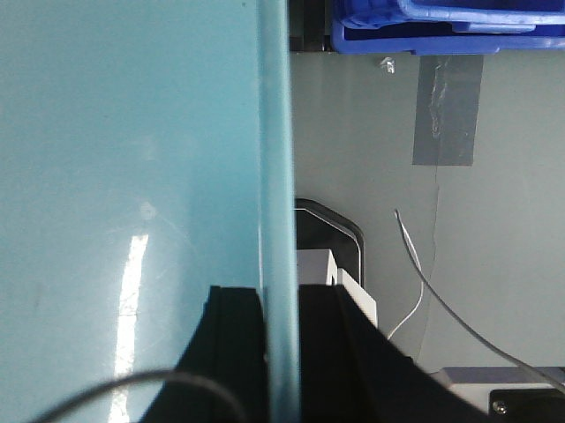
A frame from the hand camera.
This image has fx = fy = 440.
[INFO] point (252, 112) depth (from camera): 19 centimeters
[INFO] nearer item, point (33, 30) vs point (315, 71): Point (33, 30)
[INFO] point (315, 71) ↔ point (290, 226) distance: 93 centimeters
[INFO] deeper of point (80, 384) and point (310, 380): Point (80, 384)
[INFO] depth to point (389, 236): 108 centimeters
